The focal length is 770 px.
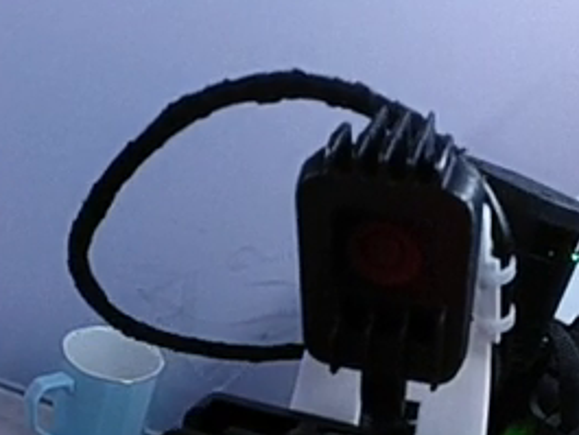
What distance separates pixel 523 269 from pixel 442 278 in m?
0.109

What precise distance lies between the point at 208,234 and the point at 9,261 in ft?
0.681

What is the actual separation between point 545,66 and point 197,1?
0.303 m

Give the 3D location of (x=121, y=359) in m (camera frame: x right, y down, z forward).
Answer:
(-0.137, 0.115, 0.611)

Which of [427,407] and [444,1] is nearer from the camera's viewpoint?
[427,407]

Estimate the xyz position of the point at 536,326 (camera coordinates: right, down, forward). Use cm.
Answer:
(8.4, 3.6, 25.1)

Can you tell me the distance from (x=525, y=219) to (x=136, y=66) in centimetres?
50.4

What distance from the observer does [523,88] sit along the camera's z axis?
2.106ft

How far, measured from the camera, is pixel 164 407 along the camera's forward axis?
29.05 inches

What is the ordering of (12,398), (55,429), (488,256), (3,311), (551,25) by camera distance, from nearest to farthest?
1. (488,256)
2. (55,429)
3. (551,25)
4. (12,398)
5. (3,311)

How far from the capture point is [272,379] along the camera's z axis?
0.722m

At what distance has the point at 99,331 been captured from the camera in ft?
2.009

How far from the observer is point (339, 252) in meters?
0.147

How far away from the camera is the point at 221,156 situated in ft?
2.256

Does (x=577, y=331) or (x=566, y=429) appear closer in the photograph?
(x=566, y=429)

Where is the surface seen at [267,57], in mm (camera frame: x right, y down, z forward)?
(-18, -138, 658)

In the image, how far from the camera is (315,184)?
0.464 feet

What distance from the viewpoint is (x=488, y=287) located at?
0.168 meters

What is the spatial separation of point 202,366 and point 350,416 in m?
0.553

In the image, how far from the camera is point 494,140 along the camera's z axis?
25.87 inches

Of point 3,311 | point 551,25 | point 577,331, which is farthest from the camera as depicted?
point 3,311

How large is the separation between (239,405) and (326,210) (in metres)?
0.073

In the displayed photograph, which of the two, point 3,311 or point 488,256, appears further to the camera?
point 3,311
